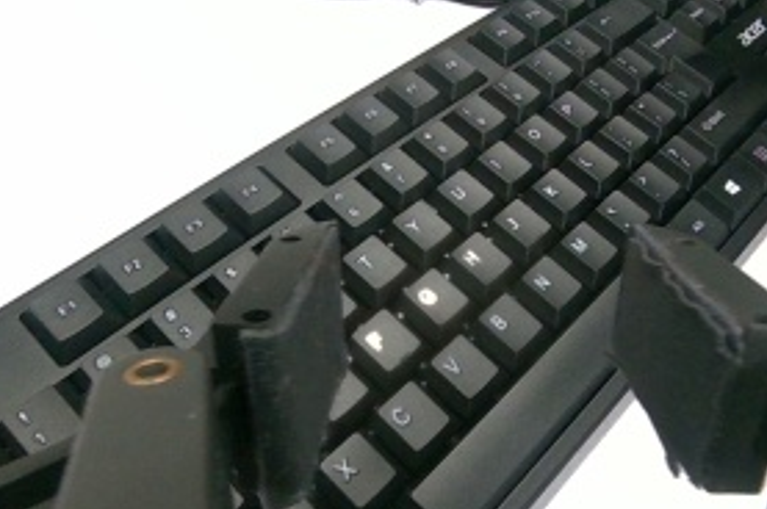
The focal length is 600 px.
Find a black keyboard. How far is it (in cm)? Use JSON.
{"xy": [602, 114], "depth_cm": 21.2}
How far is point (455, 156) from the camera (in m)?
0.188
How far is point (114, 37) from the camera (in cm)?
22.5
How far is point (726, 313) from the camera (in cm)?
8.2
